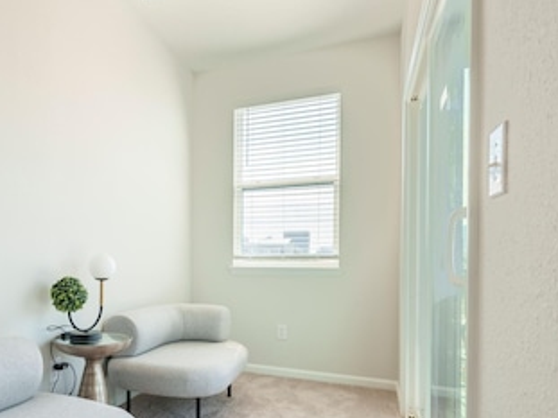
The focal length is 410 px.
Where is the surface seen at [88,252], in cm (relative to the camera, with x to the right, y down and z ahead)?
(-120, 27, 233)

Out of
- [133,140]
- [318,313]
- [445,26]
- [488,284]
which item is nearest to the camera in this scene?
[488,284]

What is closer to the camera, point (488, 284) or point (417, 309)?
point (488, 284)

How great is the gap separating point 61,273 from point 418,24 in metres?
2.23

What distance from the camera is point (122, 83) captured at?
9.33 ft

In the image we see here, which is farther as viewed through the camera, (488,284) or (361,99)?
(361,99)

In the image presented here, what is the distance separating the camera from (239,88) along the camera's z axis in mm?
3875

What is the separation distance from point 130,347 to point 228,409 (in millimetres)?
842

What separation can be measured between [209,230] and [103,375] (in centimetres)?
190

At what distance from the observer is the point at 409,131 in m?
2.95

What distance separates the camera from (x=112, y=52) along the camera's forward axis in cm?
274

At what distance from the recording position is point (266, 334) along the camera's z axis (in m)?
3.54

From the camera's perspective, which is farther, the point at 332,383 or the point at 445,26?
the point at 332,383

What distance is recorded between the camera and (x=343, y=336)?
3447 millimetres

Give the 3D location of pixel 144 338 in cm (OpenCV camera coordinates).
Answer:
(-87, 83, 242)

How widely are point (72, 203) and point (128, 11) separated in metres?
1.56

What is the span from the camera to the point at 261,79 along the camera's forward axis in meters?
3.84

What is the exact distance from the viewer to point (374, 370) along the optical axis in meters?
3.39

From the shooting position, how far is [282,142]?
12.4ft

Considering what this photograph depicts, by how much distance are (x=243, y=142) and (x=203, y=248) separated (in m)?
1.02

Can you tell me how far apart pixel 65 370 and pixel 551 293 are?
2.21m

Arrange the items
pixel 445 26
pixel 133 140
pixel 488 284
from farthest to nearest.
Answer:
pixel 133 140, pixel 445 26, pixel 488 284

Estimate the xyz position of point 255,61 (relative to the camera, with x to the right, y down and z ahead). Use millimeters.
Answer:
(-280, -1261, 3844)
